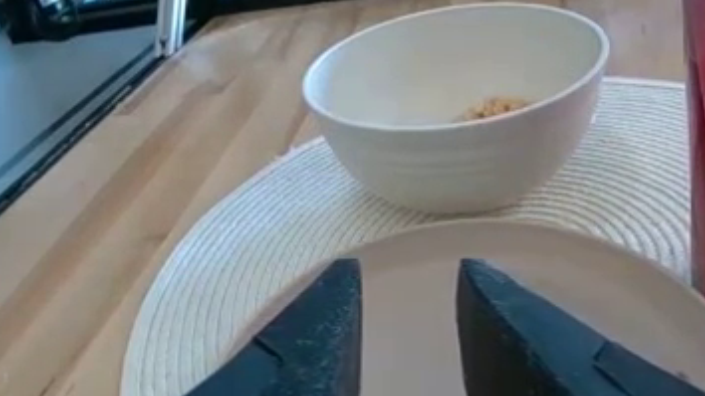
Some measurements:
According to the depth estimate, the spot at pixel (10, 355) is 12.3 inches from the camera.
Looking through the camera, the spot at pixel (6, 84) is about 26.7 inches away.
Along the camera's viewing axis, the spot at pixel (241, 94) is 20.6 inches out.
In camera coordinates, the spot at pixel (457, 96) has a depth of 15.2 inches.
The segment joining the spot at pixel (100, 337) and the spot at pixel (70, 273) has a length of 2.6 inches.
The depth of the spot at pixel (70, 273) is 14.1 inches.
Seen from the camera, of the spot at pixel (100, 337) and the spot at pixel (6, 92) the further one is the spot at pixel (6, 92).
